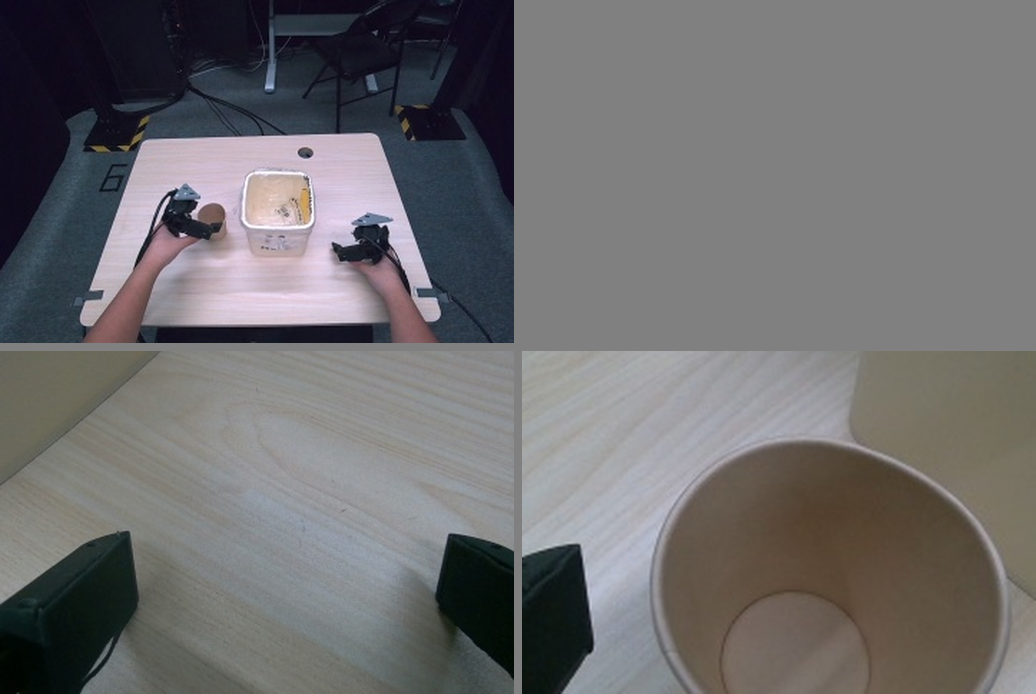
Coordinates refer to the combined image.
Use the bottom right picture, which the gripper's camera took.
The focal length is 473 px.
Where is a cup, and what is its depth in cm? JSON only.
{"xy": [826, 603], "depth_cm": 18.2}
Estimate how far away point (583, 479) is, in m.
0.20
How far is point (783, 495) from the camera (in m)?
0.13
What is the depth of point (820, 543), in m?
0.15
